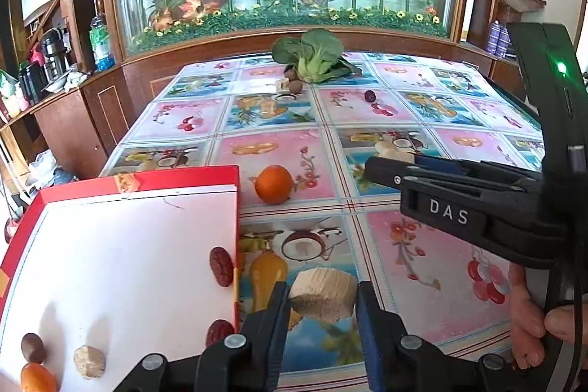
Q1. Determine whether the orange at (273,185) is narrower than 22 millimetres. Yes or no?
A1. No

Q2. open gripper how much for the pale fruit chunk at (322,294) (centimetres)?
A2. Roughly 2.6 centimetres.

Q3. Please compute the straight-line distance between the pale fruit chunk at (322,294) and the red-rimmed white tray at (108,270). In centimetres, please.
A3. roughly 19.0 centimetres

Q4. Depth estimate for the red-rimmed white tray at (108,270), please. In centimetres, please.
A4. 17.5 centimetres from the camera.

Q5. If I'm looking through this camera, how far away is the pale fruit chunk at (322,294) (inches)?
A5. 4.0 inches or so.

